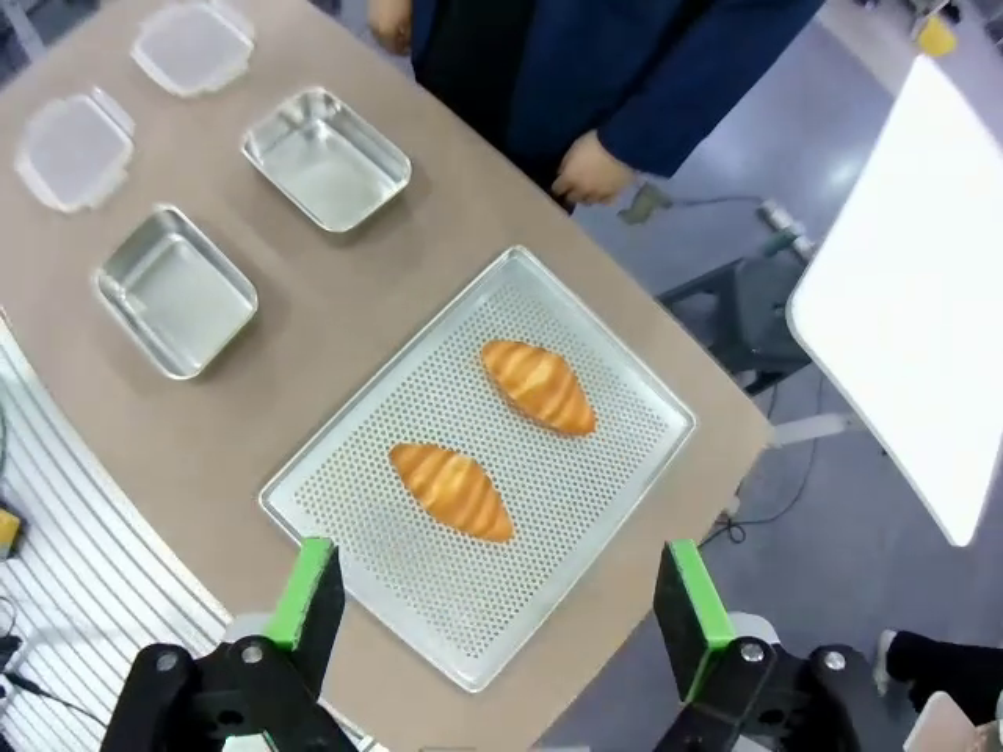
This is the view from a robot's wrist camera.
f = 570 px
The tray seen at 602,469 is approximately 41 cm in width.
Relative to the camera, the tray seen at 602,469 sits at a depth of 63 cm.
